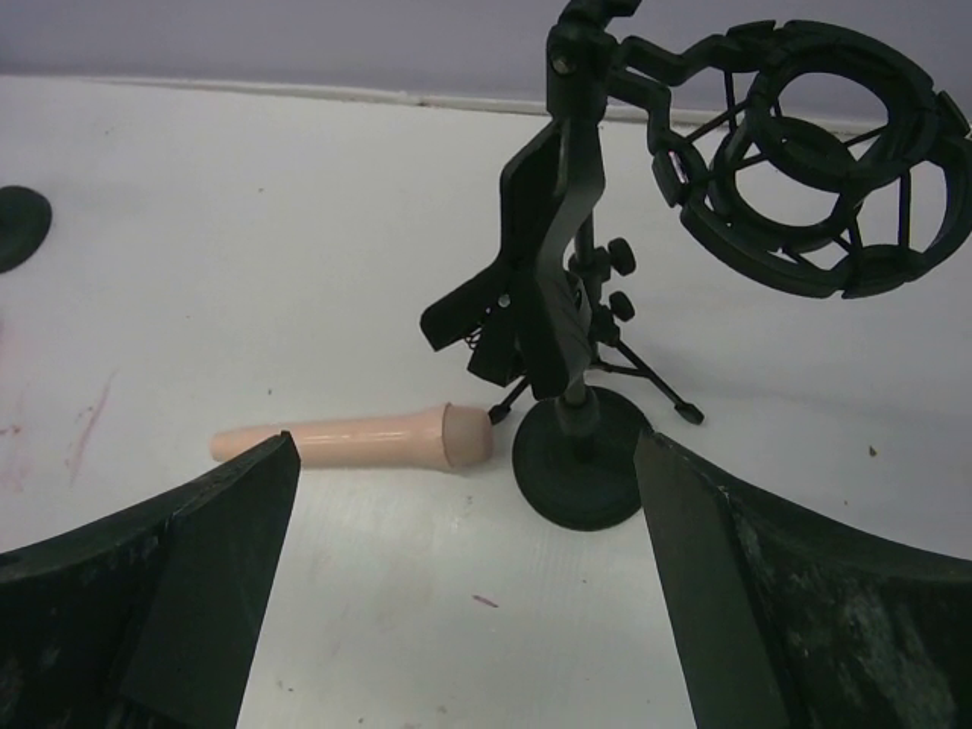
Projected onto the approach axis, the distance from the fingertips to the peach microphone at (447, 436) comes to 16.1 centimetres.
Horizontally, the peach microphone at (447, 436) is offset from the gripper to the left.
